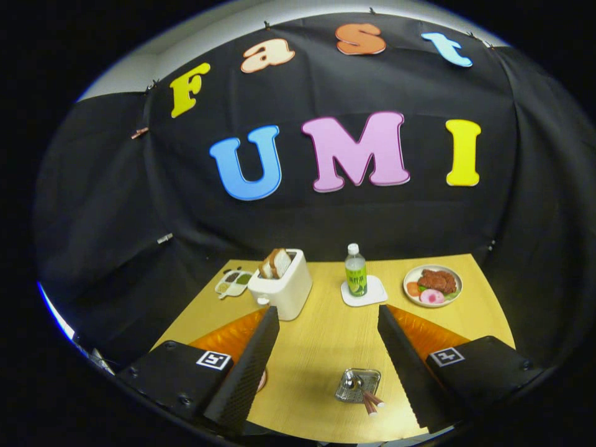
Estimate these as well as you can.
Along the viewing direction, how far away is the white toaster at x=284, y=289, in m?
The camera is 0.535 metres from the white toaster at x=284, y=289.

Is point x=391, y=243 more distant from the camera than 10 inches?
Yes.

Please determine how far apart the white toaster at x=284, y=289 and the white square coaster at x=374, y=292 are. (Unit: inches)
Straight line: 11.5 inches.

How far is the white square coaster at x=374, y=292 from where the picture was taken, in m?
Maybe 0.589 metres.

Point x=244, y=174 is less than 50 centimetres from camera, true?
No.

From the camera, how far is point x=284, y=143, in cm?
It's 75.5 centimetres away.

